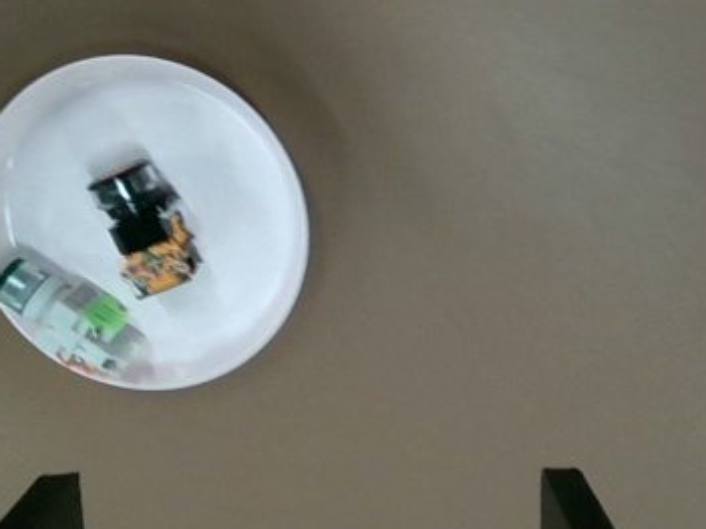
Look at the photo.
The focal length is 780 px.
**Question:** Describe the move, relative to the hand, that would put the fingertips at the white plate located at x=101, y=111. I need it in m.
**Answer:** Left by 0.124 m, then up by 0.077 m, then forward by 0.257 m.

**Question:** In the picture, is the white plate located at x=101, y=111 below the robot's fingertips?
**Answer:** No.

